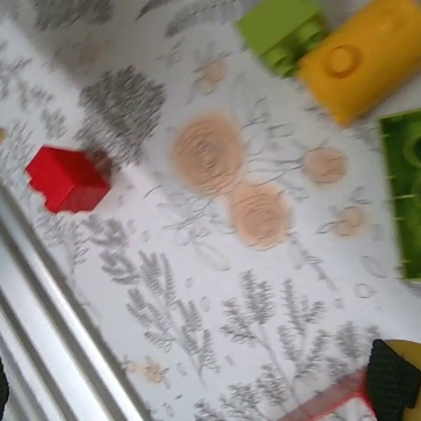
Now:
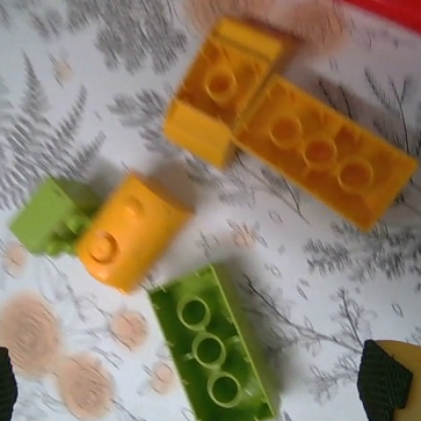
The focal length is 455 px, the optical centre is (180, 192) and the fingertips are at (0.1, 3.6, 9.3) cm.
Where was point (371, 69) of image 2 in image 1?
out of view
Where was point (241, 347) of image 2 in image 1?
out of view
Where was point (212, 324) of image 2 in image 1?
out of view
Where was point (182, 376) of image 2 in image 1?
[395, 211]
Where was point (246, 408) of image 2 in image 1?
out of view
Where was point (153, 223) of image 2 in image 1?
[409, 42]
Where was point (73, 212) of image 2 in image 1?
[315, 21]
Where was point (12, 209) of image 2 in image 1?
[219, 23]
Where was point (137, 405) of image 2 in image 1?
[313, 243]
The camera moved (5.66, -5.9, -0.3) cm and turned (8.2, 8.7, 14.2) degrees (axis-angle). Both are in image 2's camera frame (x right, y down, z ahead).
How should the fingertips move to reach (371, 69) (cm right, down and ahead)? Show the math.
Same point in image 1: out of view, so can't triangulate
Depth by eye ≈ 19.2 cm
Right of the camera = (x - centre x) · depth / focal length = (371 - 180) · 19.2 / 455 = 8.1 cm
Down from the camera = (y - centre y) · depth / focal length = (69 - 192) · 19.2 / 455 = -5.2 cm
From the fingertips = (right, down, depth) - fingertips = (8.1, -5.2, 19.2) - (0.1, 3.6, 9.3) = (8.0, -8.8, 9.9) cm
Would closing now pinch that exact spot? no
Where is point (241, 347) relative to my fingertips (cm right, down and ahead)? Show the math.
Same point in image 1: out of view, so can't triangulate
Depth by eye ≈ 18.3 cm
Right of the camera = (x - centre x) · depth / focal length = (241 - 180) · 18.3 / 455 = 2.5 cm
Down from the camera = (y - centre y) · depth / focal length = (347 - 192) · 18.3 / 455 = 6.2 cm
From the fingertips = (right, down, depth) - fingertips = (2.5, 6.2, 18.3) - (0.1, 3.6, 9.3) = (2.4, 2.6, 9.0) cm
Would closing now pinch that exact spot? no
